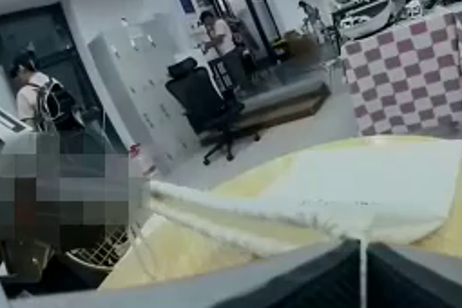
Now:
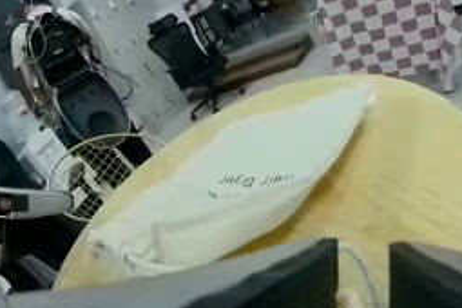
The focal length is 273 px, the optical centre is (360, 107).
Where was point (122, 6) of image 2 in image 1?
[143, 46]
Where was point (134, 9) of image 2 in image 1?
[155, 51]
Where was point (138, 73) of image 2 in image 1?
[154, 113]
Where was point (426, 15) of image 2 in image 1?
[449, 67]
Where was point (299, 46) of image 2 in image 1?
[316, 94]
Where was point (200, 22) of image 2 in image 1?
[217, 67]
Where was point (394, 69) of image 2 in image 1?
[416, 121]
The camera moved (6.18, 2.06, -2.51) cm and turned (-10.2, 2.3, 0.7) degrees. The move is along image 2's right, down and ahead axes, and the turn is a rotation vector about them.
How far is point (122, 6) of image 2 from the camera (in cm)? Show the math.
In image 1: (143, 46)
Lens distortion: too large to triangulate
Depth by eye: about 259.0 cm
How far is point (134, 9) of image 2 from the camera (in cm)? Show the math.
In image 1: (155, 51)
Lens distortion: too large to triangulate
Depth by eye: about 276.0 cm
